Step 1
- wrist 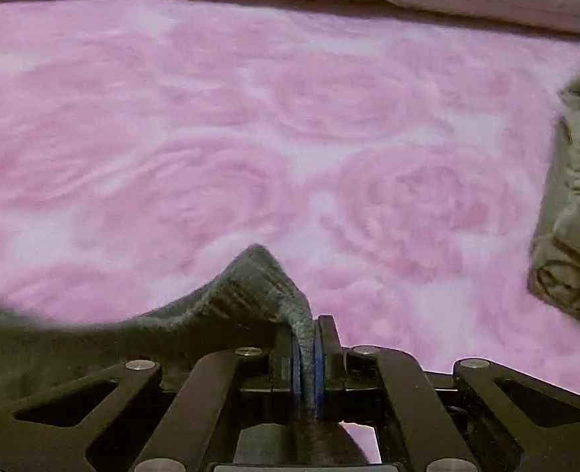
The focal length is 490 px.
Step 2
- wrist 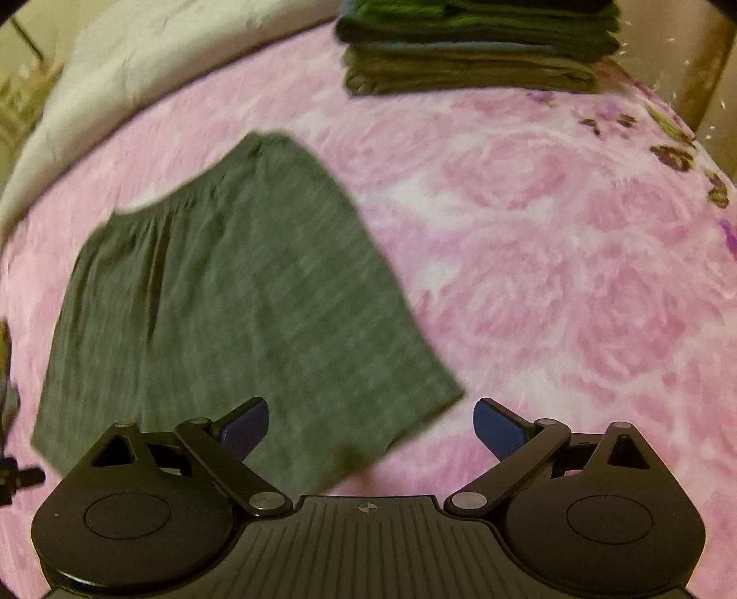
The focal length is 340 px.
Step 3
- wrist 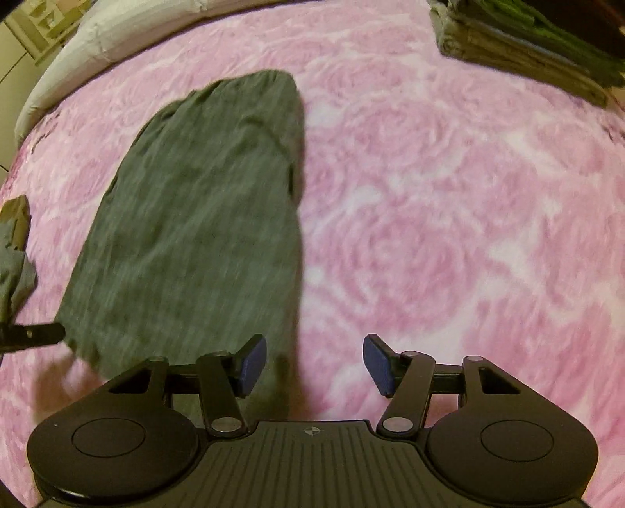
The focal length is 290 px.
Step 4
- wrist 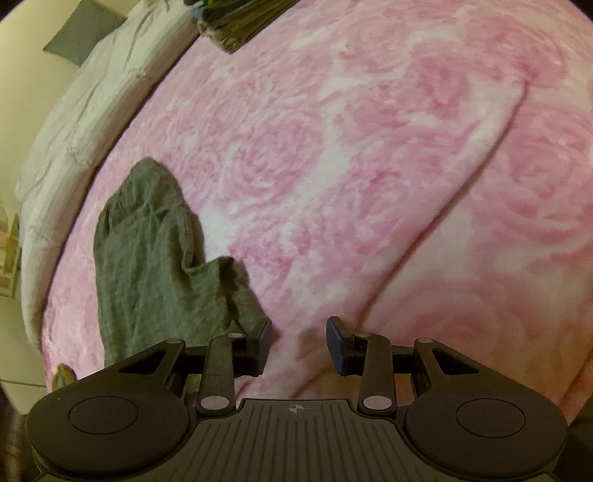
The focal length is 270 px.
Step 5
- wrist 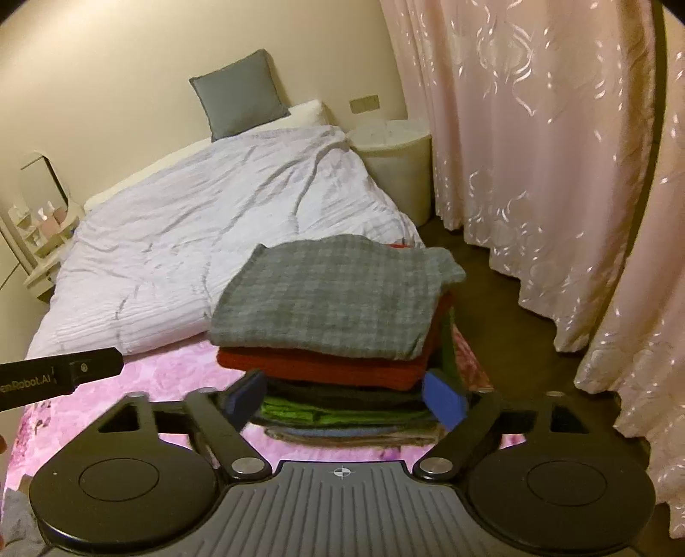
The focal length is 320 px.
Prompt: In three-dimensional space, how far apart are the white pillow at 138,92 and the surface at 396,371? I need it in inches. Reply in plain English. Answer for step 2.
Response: 29.0 inches

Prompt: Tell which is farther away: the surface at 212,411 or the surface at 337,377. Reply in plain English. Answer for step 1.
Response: That would be the surface at 337,377.

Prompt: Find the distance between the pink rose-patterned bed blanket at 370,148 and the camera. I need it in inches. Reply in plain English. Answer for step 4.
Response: About 8.0 inches.

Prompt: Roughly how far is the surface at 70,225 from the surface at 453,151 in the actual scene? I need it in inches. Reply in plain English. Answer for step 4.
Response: My estimate is 37.0 inches.

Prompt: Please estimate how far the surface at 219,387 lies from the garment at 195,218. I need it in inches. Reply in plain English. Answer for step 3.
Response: They're about 8.5 inches apart.

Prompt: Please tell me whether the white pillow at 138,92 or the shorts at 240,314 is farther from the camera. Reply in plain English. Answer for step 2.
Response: That's the white pillow.

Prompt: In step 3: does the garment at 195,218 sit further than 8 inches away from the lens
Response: yes

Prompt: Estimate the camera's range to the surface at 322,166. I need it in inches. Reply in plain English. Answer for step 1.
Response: Around 13.5 inches.

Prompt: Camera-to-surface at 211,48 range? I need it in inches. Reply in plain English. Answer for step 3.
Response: Its depth is about 15.2 inches.

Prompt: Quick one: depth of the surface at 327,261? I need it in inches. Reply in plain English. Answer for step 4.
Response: Depth: 7.7 inches.

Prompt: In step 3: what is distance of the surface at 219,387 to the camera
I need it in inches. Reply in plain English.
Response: 3.0 inches from the camera.

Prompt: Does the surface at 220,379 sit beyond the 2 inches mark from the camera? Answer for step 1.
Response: yes

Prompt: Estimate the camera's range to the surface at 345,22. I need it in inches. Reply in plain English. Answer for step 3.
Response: Roughly 14.3 inches.

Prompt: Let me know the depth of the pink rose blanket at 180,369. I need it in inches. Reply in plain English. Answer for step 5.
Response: Estimated at 27.5 inches.

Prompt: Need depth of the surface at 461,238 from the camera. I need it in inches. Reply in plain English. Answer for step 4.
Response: The depth is 5.5 inches.

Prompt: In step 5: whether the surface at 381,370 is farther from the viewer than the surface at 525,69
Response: no

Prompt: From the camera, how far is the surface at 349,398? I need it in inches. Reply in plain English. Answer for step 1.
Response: It's 3.7 inches away.

